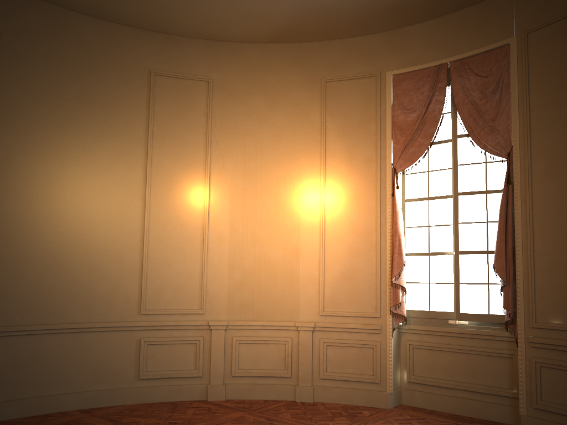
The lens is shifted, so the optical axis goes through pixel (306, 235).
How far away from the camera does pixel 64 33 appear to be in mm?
5281

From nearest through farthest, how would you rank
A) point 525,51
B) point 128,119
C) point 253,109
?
point 525,51, point 128,119, point 253,109

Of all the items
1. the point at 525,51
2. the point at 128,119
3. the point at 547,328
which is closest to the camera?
the point at 547,328

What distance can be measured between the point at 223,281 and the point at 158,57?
2.74 m

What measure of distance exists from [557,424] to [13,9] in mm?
6475

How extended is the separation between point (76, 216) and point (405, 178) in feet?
12.0

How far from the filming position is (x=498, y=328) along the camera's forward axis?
16.1 feet

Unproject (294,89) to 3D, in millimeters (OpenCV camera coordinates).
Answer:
(-137, -1761, 5950)

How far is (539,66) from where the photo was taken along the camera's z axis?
458 centimetres

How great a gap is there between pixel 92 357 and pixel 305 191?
2970mm

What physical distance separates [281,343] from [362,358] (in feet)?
3.13

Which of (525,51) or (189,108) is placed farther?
(189,108)

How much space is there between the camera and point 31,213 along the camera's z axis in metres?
4.98

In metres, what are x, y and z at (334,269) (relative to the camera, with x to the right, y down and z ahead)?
(0.33, 0.40, 5.66)

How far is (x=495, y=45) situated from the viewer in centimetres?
493

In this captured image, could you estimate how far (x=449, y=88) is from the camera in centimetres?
546

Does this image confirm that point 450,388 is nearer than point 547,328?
No

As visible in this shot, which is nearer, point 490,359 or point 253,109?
point 490,359

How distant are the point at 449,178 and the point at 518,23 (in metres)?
1.63

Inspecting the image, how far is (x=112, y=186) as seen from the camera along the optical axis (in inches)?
215

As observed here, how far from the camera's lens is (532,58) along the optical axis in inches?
183

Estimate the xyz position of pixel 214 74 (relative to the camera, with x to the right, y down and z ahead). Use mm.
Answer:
(-1108, -1938, 5938)

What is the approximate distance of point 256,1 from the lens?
16.9ft
